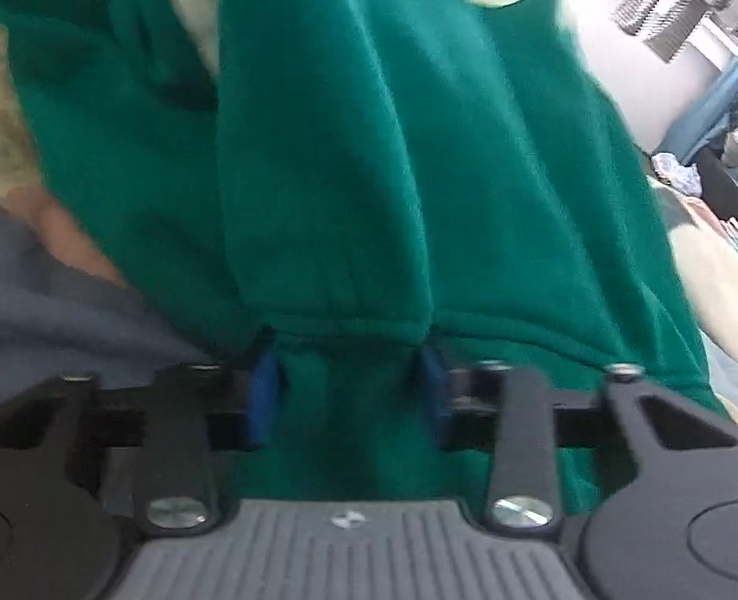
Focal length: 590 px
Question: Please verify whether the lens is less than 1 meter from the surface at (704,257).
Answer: Yes.

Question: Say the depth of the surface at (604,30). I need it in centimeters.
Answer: 227.9 centimeters.

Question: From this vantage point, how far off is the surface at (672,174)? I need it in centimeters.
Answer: 216.1 centimeters.

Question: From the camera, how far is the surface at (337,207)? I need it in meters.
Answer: 0.123 meters.

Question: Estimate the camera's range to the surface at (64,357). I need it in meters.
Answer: 0.161 meters.

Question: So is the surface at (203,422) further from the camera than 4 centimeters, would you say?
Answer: Yes.

